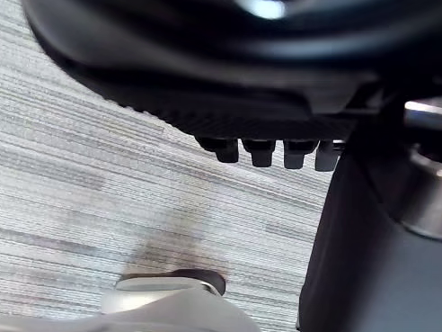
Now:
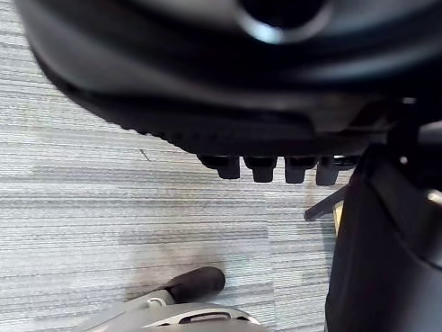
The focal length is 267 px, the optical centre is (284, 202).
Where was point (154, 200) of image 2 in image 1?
[301, 200]
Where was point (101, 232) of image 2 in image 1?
[257, 216]
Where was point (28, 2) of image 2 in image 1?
moved
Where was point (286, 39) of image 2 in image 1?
moved
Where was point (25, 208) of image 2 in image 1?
[208, 179]
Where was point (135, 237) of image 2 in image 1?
[280, 228]
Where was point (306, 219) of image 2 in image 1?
hidden
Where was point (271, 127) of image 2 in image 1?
on the gripper
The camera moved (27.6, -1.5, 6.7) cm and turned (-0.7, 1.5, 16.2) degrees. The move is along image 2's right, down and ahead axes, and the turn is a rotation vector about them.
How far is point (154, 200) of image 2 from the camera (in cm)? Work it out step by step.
In image 1: (301, 200)
Lens distortion: small
Corrected for the turn = (301, 200) rotated by (0.7, -1.5, -16.2) degrees = (292, 193)
Parallax in x = 292 - 154 = 138 px
Pixels from centre = 292 - 284 = 8 px
Depth = (focal length * move right - pixels from centre * move ahead) / parallax = (267 * 27.6 - 8 * 6.7) / 138 = (7369.2 - 53.6) / 138 = 7315.6 / 138 = 53.0 cm
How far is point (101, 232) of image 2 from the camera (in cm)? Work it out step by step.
In image 1: (257, 216)
Lens distortion: small
Corrected for the turn = (257, 216) rotated by (0.7, -1.5, -16.2) degrees = (255, 221)
Parallax in x = 255 - 101 = 154 px
Pixels from centre = 255 - 284 = -29 px
Depth = (focal length * move right - pixels from centre * move ahead) / parallax = (267 * 27.6 - (-29) * 6.7) / 154 = (7369.2 - (-194.3)) / 154 = 7563.5 / 154 = 49.1 cm
